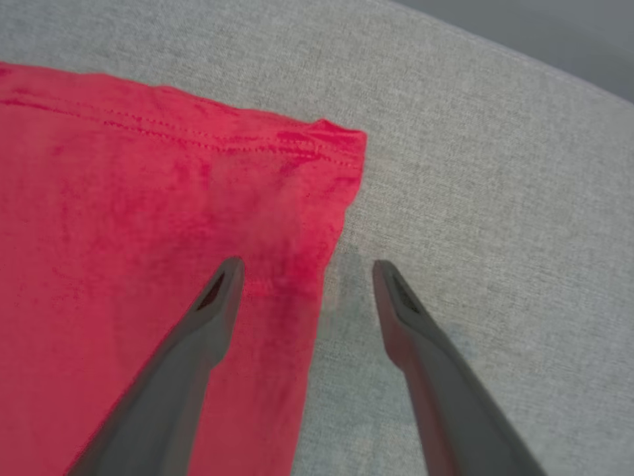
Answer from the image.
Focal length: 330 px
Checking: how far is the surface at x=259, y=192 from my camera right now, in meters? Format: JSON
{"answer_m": 0.139}
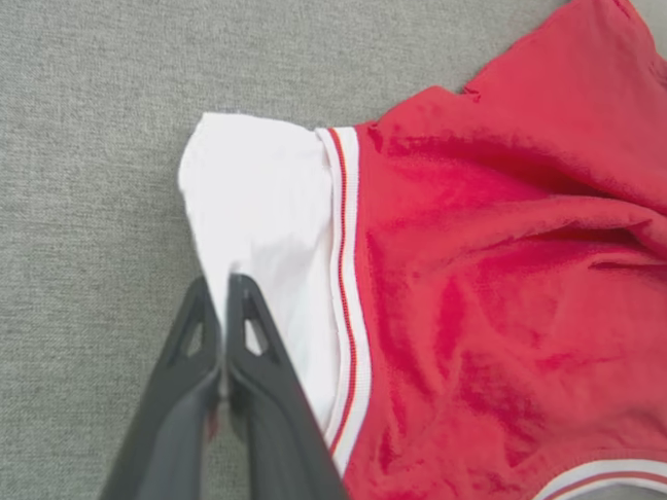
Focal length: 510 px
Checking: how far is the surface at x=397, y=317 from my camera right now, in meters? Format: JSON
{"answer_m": 0.208}
